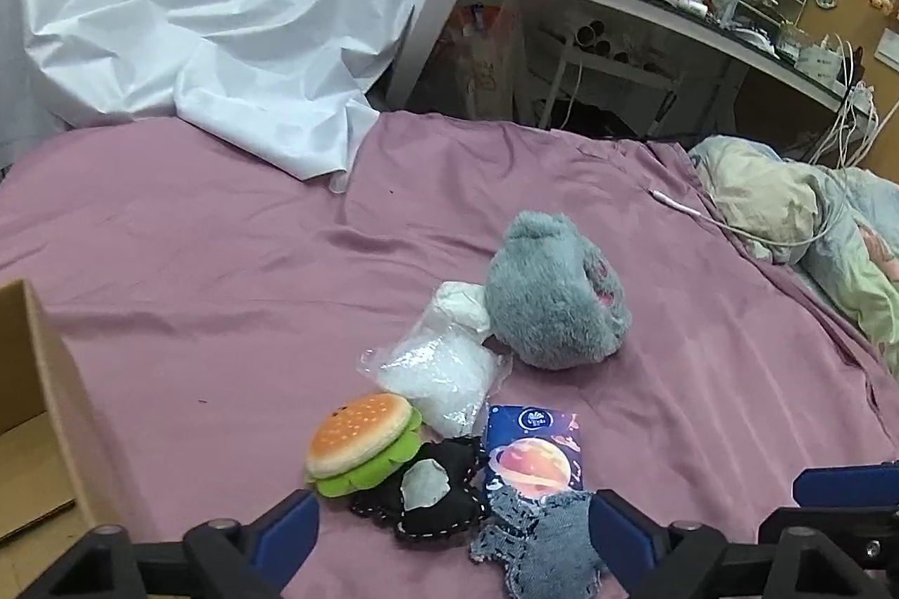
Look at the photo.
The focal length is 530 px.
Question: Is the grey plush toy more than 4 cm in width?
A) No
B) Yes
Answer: B)

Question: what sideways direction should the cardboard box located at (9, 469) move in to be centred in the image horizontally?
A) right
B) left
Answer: A)

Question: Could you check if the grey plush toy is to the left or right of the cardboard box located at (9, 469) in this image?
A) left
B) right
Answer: B)

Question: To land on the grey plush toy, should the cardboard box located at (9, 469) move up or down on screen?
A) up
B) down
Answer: A)

